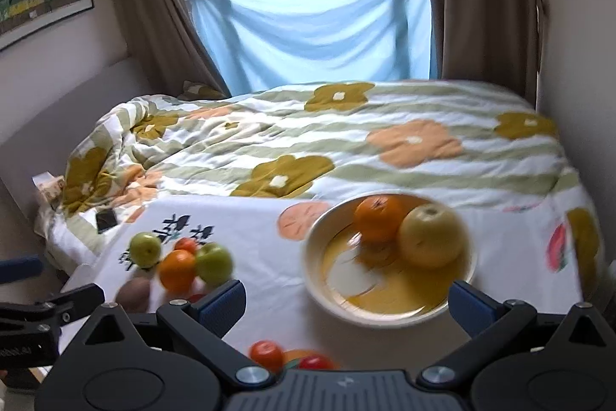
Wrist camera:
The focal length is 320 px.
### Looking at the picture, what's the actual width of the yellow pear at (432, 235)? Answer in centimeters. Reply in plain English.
The yellow pear at (432, 235) measures 7.7 centimeters across.

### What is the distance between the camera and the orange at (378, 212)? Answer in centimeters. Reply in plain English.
The orange at (378, 212) lies at roughly 36.7 centimeters from the camera.

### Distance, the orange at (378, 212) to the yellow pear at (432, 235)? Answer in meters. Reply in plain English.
A straight line from the orange at (378, 212) to the yellow pear at (432, 235) would be 0.074 meters long.

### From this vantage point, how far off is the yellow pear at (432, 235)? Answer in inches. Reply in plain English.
The distance between the lens and the yellow pear at (432, 235) is 12.6 inches.

